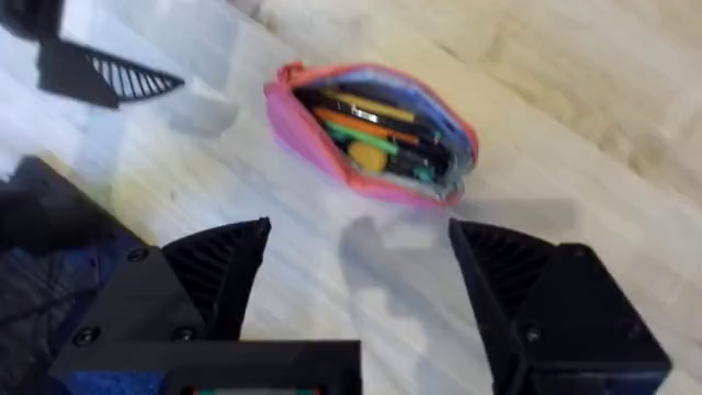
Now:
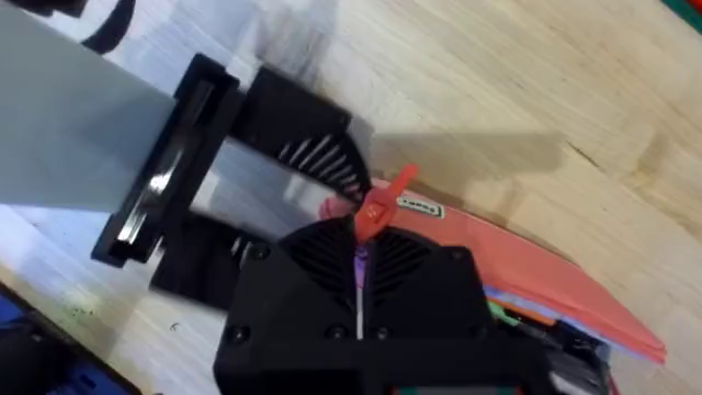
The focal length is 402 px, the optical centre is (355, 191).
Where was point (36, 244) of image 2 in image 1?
[83, 143]
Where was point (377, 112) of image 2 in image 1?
[307, 35]
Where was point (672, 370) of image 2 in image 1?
[526, 204]
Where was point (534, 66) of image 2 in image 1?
out of view
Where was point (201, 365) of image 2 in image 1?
[191, 224]
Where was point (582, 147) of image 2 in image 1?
[447, 47]
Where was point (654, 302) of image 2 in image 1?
[507, 154]
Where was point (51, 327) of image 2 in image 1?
[90, 201]
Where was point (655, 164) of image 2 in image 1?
[498, 55]
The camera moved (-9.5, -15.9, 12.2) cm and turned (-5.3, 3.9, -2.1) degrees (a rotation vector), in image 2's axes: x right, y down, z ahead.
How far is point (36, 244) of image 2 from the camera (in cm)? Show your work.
In image 1: (83, 143)
Lens distortion: small
With the camera's turn undone = (83, 143) rotated by (5.3, -3.9, 2.1) degrees = (39, 90)
Parallax in y = 90 - 244 = -154 px
Pixels from centre = 90 - 191 = -101 px
Depth = (focal length · move down - pixels from centre · move ahead) / parallax = (402 · (-15.9) - (-101) · 12.2) / (-154) = (-6391.8 - (-1232.2)) / (-154) = -5159.6 / (-154) = 33.5 cm
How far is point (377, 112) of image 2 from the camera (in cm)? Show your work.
In image 1: (307, 35)
Lens distortion: small
With the camera's turn undone = (307, 35) rotated by (5.3, -3.9, 2.1) degrees = (283, -14)
Parallax in y = -14 - 112 = -126 px
Pixels from centre = -14 - 191 = -205 px
Depth = (focal length · move down - pixels from centre · move ahead) / parallax = (402 · (-15.9) - (-205) · 12.2) / (-126) = (-6391.8 - (-2501)) / (-126) = -3890.8 / (-126) = 30.9 cm
